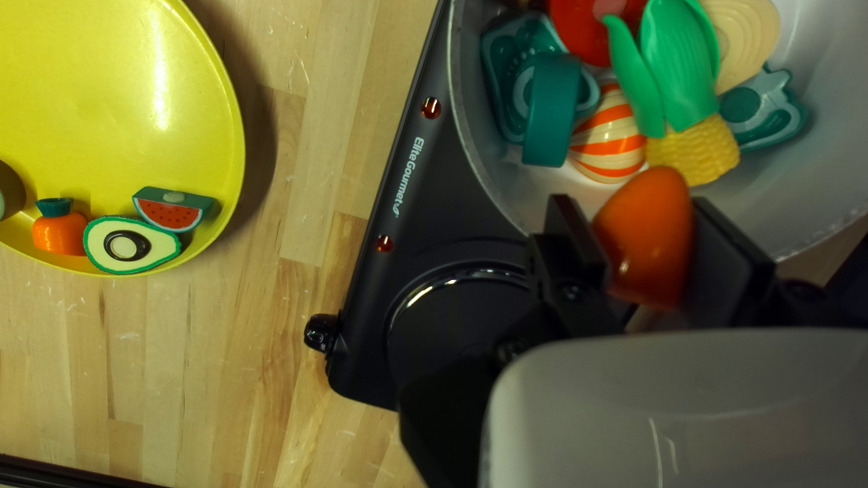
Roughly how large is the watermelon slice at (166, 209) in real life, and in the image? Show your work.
True size ≈ 5.0 cm
Endpoints: (134, 204), (203, 216)
Size in the image = √((203 - 134)² + (216 - 204)²) = 70 px
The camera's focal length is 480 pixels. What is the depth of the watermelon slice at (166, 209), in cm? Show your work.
Depth = focal length × true size / size in the image = 480 × 5.0 / 70 = 34.3 cm
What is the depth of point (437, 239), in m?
0.316
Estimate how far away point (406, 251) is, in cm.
32.0
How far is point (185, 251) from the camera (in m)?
0.377
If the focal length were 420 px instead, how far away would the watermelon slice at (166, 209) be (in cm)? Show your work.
Depth = focal length × true size / size in the image = 420 × 5.0 / 70 = 30.0 cm
